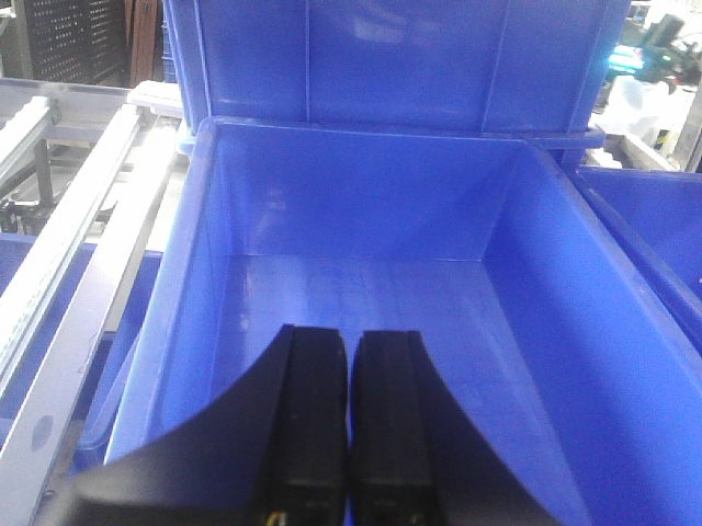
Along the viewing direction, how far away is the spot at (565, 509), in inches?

around 17.0 in

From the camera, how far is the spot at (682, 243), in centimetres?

around 67.6 cm

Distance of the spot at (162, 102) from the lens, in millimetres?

around 914 mm

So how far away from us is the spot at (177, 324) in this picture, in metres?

around 0.334 m

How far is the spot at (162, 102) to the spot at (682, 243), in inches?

around 31.2 in

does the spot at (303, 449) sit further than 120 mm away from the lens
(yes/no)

no

